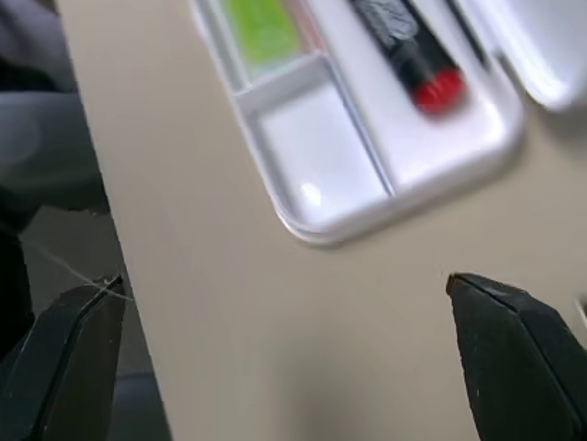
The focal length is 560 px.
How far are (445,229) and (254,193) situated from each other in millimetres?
71

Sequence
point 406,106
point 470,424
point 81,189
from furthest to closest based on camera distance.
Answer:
1. point 81,189
2. point 406,106
3. point 470,424

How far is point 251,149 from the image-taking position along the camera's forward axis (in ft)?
0.705

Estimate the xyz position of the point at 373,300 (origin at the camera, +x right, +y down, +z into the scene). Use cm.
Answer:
(2.7, 2.8, 19.5)

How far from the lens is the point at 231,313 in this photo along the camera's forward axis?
8.05 inches

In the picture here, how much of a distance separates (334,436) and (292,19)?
0.505 feet

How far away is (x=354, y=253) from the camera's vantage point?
0.663 feet

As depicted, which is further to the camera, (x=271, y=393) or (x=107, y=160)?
(x=107, y=160)

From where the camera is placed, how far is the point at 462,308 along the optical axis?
11.7 centimetres

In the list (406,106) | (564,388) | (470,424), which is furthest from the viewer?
(406,106)

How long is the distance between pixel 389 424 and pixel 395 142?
0.097 m

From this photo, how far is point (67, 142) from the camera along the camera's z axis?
0.435m

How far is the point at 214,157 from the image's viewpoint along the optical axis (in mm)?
225

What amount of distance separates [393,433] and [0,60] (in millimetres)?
1123

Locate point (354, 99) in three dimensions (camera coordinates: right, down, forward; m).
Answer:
(0.022, -0.044, 0.214)

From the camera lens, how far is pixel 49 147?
42.2 centimetres

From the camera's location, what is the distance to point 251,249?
210 mm

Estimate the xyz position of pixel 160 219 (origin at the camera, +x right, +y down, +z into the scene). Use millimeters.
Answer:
(-54, -1, 223)

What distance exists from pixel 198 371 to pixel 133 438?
18.9 centimetres

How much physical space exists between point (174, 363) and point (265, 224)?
0.204ft

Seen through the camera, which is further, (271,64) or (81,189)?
(81,189)

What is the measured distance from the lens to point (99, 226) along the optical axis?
110.7cm
